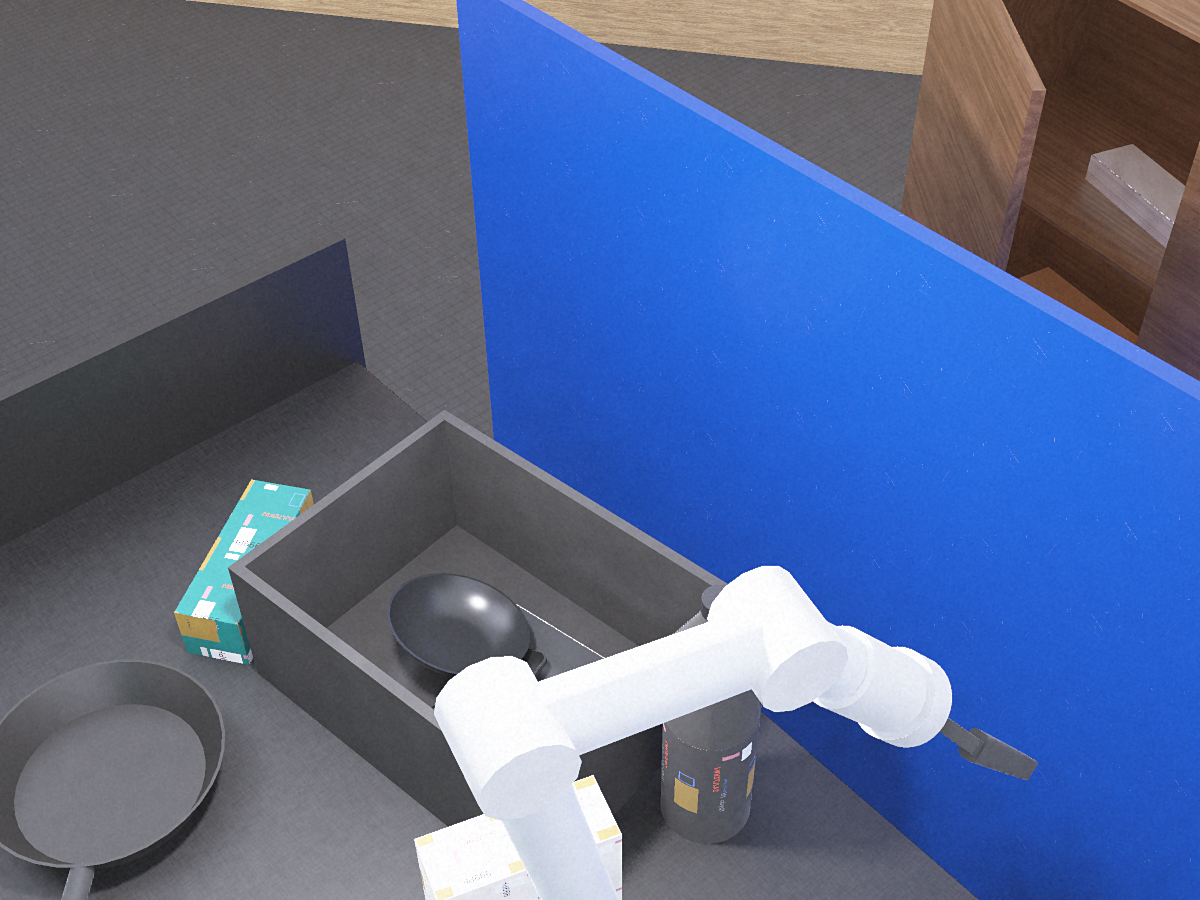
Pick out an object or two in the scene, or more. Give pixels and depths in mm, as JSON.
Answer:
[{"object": "pan", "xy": [105, 766], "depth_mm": 1473}]

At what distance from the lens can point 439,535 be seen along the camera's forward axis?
1689 millimetres

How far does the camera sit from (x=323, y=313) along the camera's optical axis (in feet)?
6.033

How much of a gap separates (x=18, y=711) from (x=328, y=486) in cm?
44.2

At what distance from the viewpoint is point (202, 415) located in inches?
70.65

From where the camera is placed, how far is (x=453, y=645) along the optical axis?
60.51 inches

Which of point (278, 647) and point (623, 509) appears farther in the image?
point (623, 509)

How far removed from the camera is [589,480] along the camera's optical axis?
6.758 ft

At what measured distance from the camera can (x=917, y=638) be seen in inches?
64.04

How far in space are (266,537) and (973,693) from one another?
790 millimetres

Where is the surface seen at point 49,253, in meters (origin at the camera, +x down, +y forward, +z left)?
(-0.454, 3.391, 1.273)

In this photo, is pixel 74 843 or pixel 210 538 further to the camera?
pixel 210 538

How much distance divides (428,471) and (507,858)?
1.817 feet

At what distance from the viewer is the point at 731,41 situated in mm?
3979

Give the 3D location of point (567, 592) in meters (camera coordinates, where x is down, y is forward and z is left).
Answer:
(0.157, 1.617, 0.036)

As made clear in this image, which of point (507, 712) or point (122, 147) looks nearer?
point (507, 712)

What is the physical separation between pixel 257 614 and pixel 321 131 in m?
2.525

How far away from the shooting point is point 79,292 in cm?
328.4
